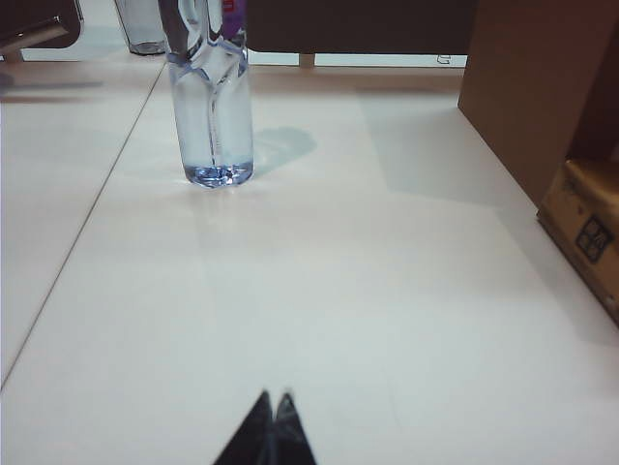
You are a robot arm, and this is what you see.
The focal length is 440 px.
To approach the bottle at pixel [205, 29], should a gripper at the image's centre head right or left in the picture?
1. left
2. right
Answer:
1. left
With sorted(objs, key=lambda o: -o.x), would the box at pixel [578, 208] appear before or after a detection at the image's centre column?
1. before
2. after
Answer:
1. before
